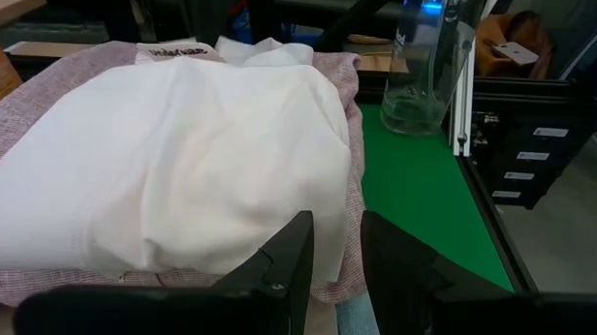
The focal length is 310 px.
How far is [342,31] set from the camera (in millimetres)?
389

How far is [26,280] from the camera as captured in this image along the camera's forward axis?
12.8 centimetres

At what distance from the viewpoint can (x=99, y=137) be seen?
0.14 metres

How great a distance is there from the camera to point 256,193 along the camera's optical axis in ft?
0.40

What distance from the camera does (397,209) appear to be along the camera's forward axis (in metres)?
0.31

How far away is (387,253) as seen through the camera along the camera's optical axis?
7.8 cm

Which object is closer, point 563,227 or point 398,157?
point 398,157

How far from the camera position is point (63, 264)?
0.12 meters

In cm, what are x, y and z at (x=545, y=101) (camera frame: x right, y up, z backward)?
(34.3, 9.2, -43.1)

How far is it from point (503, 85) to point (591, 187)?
142.5 cm

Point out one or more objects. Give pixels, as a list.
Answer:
- clear bottle (413, 82)

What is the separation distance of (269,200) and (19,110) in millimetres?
159

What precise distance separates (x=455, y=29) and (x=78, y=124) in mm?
355

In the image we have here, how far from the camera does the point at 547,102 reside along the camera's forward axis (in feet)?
1.41

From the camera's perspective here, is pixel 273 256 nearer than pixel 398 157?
Yes

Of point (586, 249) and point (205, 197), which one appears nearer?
point (205, 197)

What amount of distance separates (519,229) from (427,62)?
1184 millimetres

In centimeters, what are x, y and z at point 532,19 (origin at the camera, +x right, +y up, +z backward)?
(66.5, 42.0, -88.6)
